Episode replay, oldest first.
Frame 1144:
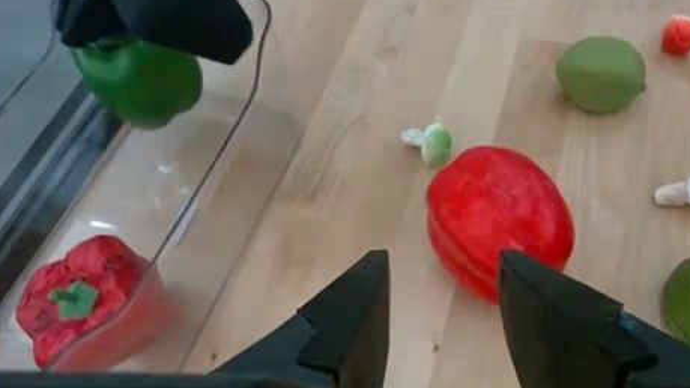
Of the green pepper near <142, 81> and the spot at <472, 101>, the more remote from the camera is the spot at <472, 101>.
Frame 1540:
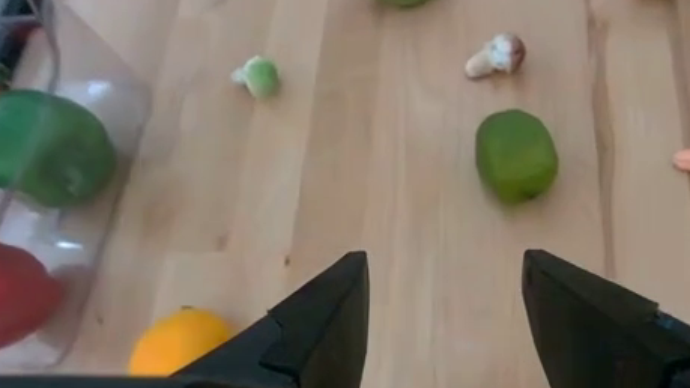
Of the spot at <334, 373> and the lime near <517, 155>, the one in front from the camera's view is the spot at <334, 373>.
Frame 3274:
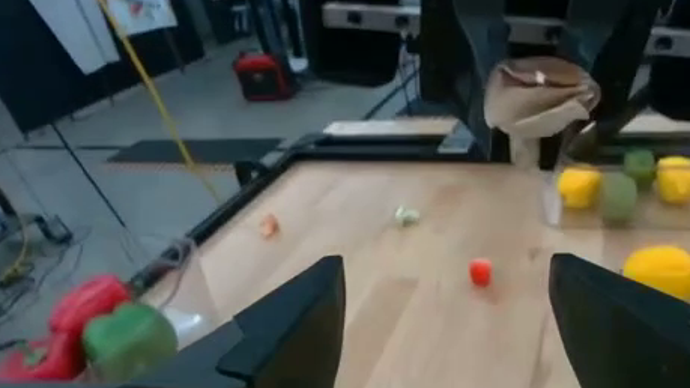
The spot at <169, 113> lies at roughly 4933 mm from the camera.
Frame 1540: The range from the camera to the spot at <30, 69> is 475 mm.
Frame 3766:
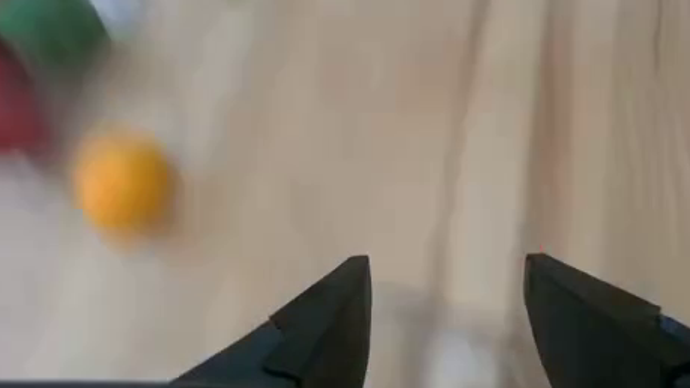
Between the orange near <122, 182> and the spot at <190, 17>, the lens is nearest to the orange near <122, 182>.
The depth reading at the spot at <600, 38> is 294 mm.
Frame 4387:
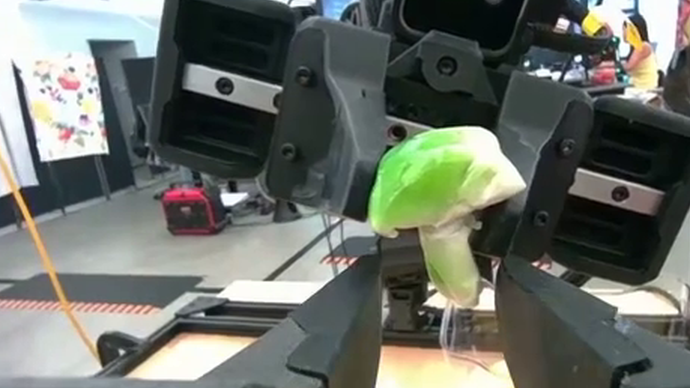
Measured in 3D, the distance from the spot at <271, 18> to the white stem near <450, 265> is 110 mm.
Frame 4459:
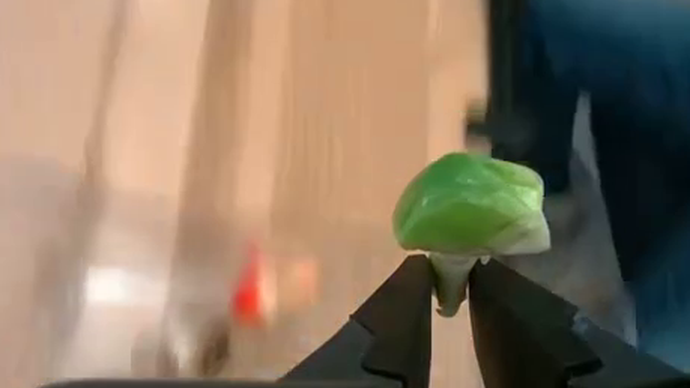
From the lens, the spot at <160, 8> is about 292 mm away.
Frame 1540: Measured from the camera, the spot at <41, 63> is 474 mm away.
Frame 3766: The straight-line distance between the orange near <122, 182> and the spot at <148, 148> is 34 mm.
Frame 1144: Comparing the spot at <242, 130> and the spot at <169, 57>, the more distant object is the spot at <242, 130>.
